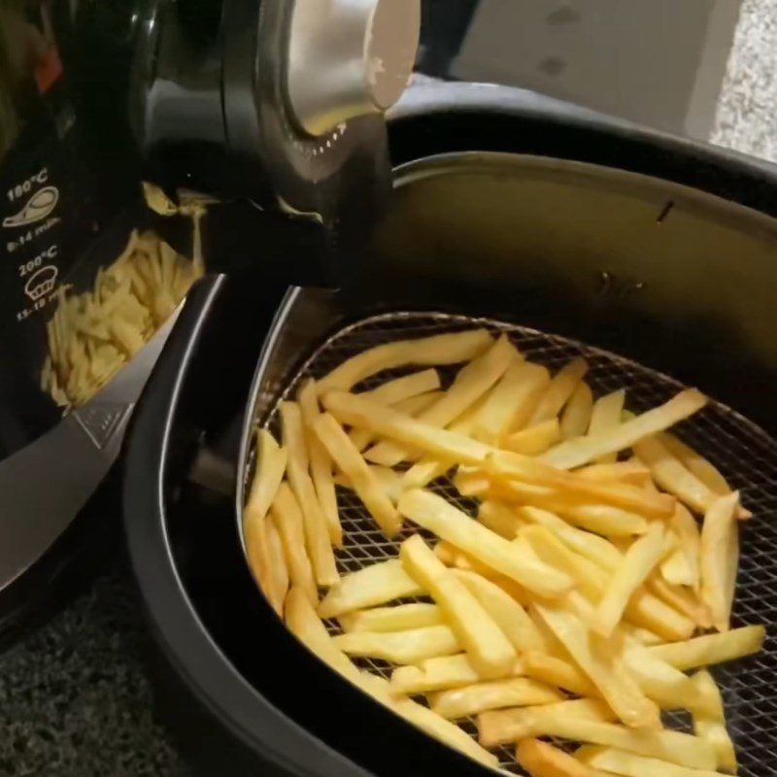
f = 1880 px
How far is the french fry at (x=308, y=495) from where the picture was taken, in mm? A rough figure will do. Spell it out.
six hundred eighty-four millimetres
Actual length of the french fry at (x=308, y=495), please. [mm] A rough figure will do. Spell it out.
sixty-eight millimetres
